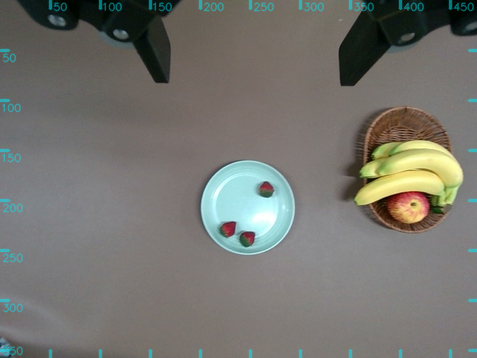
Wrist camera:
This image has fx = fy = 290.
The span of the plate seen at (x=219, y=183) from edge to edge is 20.0 cm.
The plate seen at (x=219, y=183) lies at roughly 62.3 cm from the camera.
